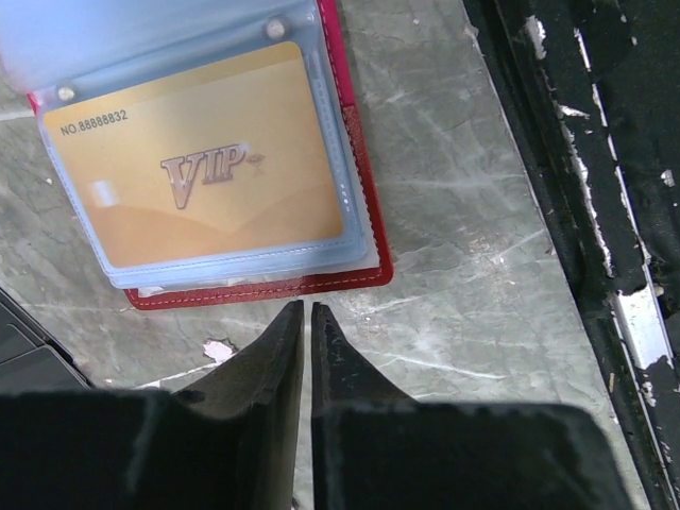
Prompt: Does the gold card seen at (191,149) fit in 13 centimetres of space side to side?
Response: Yes

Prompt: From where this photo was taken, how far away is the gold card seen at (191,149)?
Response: 13.3 centimetres

